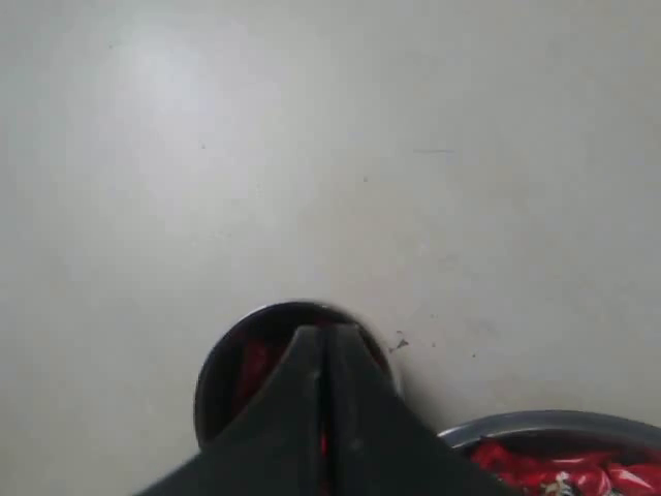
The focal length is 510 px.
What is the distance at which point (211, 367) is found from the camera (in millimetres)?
174

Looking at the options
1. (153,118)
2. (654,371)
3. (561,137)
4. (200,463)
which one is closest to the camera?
(200,463)

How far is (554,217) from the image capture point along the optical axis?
25.2cm

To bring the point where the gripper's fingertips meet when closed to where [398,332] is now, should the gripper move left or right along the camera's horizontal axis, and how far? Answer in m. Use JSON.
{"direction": "right", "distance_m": 0.034}

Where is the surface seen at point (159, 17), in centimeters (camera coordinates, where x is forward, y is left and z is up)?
(30.2, 10.0, 12.3)

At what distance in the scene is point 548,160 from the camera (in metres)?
0.259

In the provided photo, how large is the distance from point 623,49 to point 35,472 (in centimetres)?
36.2

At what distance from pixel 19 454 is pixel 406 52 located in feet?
0.930

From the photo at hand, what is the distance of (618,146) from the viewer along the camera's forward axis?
25.7 centimetres

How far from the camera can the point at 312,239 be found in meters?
0.261

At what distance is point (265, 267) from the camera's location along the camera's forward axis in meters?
0.260

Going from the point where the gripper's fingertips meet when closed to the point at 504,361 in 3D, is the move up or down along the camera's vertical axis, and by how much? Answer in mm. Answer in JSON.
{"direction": "down", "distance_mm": 31}

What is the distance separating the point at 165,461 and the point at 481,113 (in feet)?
0.763

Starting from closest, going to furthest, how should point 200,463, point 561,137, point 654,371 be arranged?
point 200,463, point 654,371, point 561,137

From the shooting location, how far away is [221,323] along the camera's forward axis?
10.02 inches

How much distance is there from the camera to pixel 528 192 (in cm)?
25.6

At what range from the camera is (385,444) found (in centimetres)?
7.0

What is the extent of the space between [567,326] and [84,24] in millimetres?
313

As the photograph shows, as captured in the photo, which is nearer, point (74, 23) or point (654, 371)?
point (654, 371)

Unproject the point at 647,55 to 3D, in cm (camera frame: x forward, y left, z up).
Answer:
(26.7, -16.5, 8.9)

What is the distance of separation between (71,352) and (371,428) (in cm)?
23.0

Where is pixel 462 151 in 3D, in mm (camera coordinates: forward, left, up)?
(265, -69, 39)

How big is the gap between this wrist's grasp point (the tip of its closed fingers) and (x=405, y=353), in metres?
0.131

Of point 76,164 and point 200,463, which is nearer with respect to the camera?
point 200,463

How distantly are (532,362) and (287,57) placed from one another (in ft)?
0.667

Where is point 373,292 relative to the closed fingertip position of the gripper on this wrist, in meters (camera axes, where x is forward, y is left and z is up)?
(0.131, -0.023, -0.001)
